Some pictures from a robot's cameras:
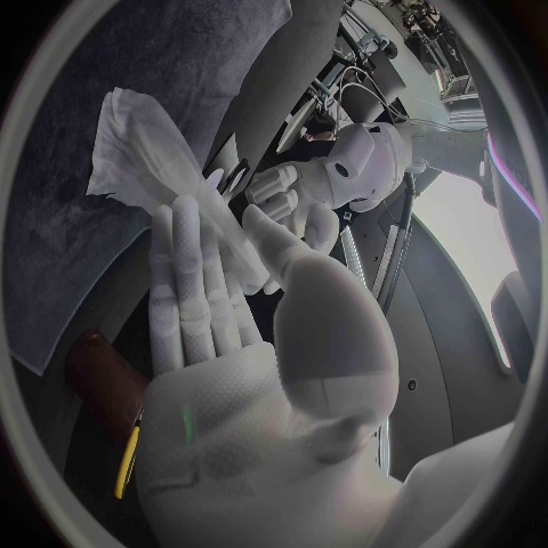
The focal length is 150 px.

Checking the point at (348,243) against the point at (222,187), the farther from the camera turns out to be the point at (348,243).
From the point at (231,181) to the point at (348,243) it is 242.7 cm.
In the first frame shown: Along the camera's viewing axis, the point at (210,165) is 24.7 cm out.
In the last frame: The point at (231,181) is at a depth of 42.9 cm.
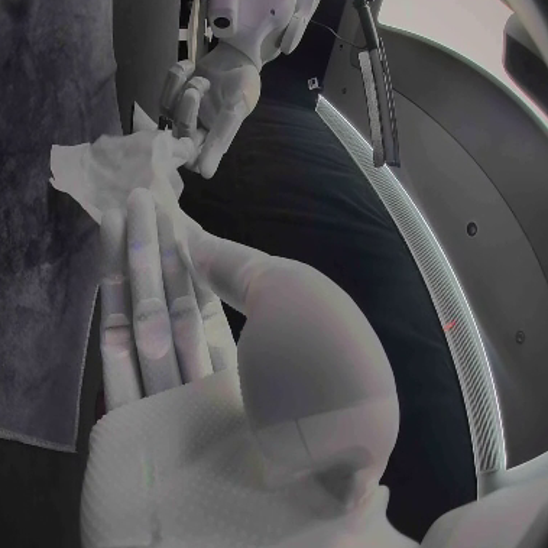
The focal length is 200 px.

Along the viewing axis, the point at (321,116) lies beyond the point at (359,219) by 87.4 cm.
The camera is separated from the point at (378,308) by 106.9 cm.
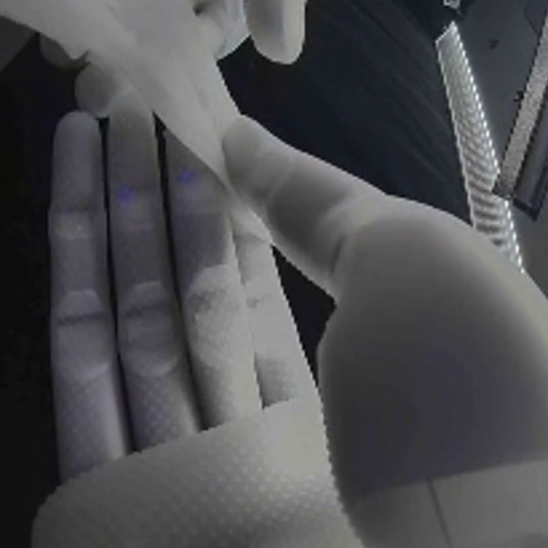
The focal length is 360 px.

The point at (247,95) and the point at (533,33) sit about 192.2 cm from each other.
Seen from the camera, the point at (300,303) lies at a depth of 97.4 cm.
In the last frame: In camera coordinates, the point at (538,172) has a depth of 55.2 cm.
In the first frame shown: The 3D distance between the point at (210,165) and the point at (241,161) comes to 18.5 cm.
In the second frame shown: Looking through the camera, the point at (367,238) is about 132.8 cm away.
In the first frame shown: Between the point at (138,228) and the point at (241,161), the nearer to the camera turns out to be the point at (138,228).
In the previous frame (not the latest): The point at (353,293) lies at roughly 106.9 cm from the camera.
